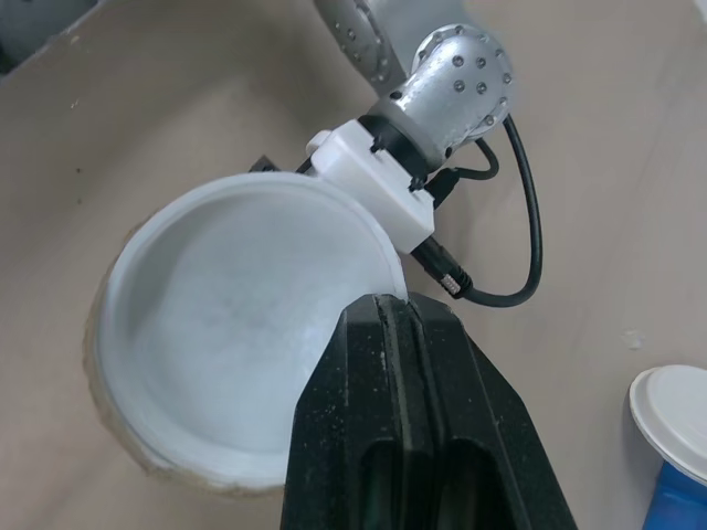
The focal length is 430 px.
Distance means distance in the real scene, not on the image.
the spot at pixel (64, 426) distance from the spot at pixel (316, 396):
0.20 m.
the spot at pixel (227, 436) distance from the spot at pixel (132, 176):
0.18 m.
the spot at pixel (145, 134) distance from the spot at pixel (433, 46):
0.16 m.
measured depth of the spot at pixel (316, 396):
0.06 m.
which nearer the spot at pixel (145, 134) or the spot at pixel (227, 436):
The spot at pixel (227, 436).
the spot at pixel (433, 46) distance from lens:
0.20 m.
